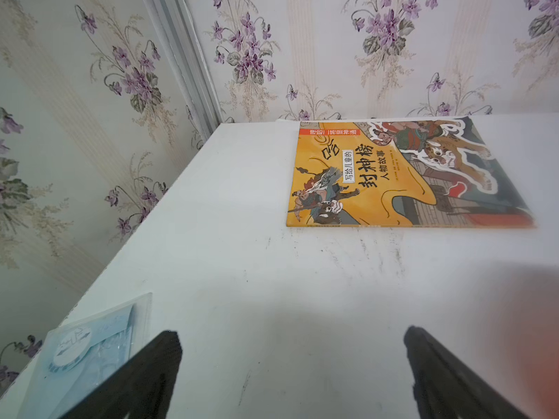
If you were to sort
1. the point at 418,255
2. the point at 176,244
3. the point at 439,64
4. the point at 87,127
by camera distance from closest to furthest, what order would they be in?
the point at 418,255 → the point at 176,244 → the point at 87,127 → the point at 439,64

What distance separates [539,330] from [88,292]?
37.7cm

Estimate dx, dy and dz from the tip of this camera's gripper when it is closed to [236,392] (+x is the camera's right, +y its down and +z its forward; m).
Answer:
(-0.035, 0.067, 0.068)

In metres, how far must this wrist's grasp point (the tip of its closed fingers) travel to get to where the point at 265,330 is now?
0.101

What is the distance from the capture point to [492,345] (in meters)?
0.150

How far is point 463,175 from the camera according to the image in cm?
24.5

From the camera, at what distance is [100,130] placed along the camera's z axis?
0.311 meters

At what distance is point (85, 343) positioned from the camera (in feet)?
0.680

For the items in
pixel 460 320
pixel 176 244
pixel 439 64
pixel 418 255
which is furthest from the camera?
pixel 439 64

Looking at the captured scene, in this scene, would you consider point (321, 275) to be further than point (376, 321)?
Yes

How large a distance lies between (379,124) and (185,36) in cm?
33.6

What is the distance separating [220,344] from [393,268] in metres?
0.154

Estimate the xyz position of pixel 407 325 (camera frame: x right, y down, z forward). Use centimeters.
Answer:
(9.4, 8.0, 16.8)

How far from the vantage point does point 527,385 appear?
133 millimetres

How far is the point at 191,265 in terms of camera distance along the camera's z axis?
0.802ft

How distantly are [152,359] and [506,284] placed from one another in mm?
236

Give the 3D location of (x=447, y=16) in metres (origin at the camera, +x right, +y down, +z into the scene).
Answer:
(0.231, -0.247, 0.305)

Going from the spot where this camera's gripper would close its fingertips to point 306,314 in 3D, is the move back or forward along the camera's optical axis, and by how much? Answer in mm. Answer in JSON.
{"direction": "forward", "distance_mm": 93}

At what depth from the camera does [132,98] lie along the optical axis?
0.349 meters

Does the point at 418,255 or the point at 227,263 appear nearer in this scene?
the point at 418,255

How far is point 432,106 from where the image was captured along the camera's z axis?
0.374 metres

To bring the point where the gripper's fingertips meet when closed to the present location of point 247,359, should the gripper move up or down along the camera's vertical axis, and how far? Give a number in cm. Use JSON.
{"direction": "down", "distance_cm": 5.4}

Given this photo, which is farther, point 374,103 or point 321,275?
point 374,103

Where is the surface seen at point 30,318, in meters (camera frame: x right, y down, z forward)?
(-0.251, 0.104, 0.256)

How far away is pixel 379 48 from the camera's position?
0.349 m

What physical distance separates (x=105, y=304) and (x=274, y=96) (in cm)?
38.4

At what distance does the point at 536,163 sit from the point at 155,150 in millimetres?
510
